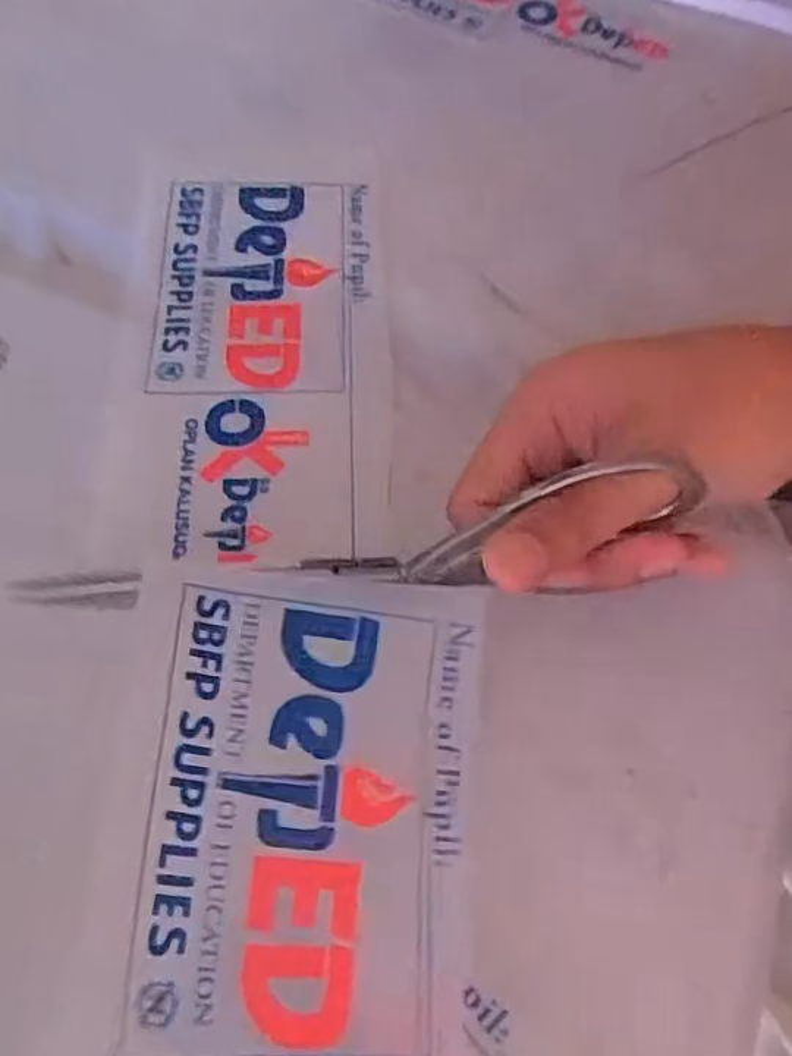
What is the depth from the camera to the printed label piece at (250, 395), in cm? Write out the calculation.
Edge pixels: (265, 176), (262, 566)
Real span across the line of sight ≈ 17.3 cm
Apparent span = √((265 - 262)² + (566 - 176)²) = 390 px
Focal length ≈ 840 px
Depth = focal length · real span / apparent span = 840 · 17.3 / 390 = 37.3 cm
